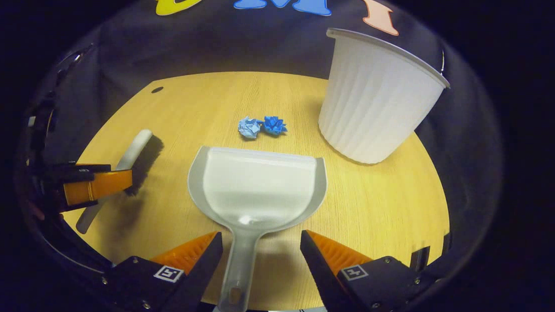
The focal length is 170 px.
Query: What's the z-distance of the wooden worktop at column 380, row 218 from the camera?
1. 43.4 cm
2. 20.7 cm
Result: 2
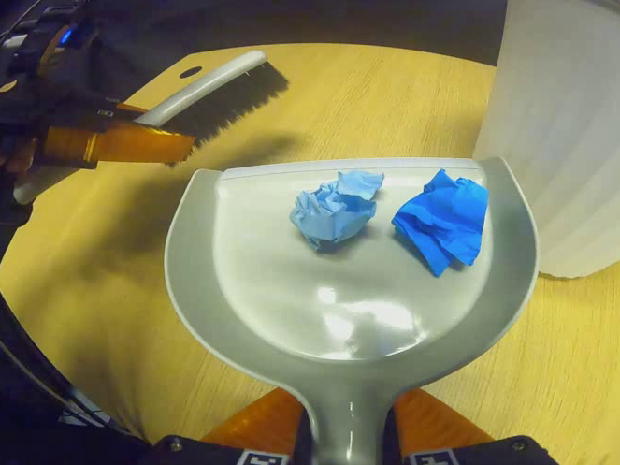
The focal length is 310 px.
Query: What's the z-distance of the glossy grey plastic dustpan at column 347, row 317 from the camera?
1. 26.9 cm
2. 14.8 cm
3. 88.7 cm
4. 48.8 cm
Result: 2
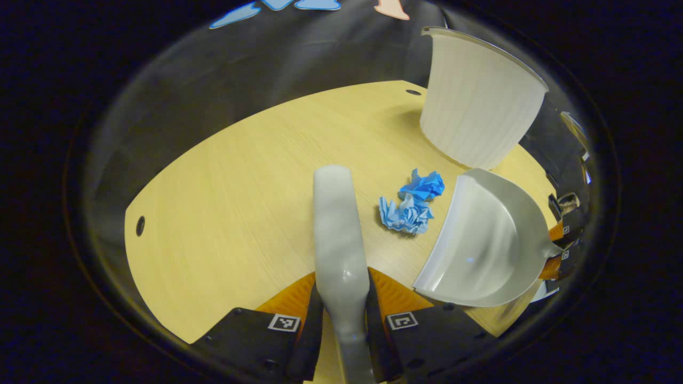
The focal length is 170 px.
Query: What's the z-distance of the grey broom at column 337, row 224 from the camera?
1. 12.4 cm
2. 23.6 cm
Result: 1
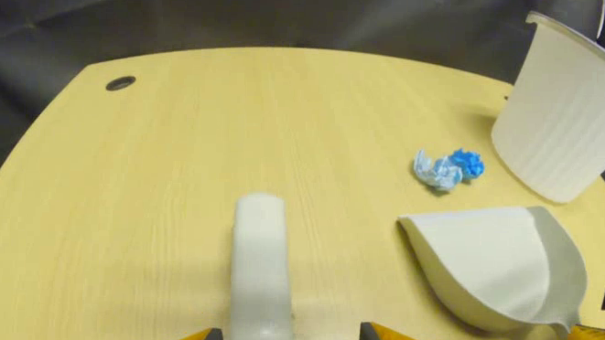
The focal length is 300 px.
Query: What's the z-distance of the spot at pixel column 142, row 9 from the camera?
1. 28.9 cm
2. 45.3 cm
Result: 2
